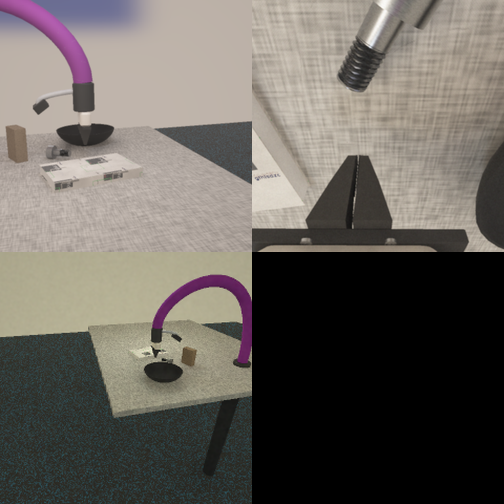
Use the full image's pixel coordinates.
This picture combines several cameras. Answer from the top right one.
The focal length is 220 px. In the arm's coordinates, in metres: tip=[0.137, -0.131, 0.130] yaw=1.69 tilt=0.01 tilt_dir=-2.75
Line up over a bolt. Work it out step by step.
Bolt: at (386, 27)
Spot straight below the gripper: (361, 121)
Gap right in the picture ~ 0.015 m
Gap up in the picture ~ 0.078 m
Picture right, in the arm's axes = (cos(yaw), sin(yaw)) = (cos(1.69), sin(1.69)) = (-0.119, 0.993)
Picture up, in the arm's axes = (-sin(yaw), cos(yaw)) = (-0.993, -0.119)
Move = gap right * picture right + gap up * picture up = 0.015 * (-0.119, 0.993) + 0.078 * (-0.993, -0.119) = (-0.079, 0.006) m
Target = tip + move = (0.137, -0.131) + (-0.079, 0.006) = (0.058, -0.125) m
Length of the move = sqrt((-0.079)**2 + 0.006**2) = 0.079 m
Lined up to begin with (within 0.02 m)? 0.079 >= 0.02, so no
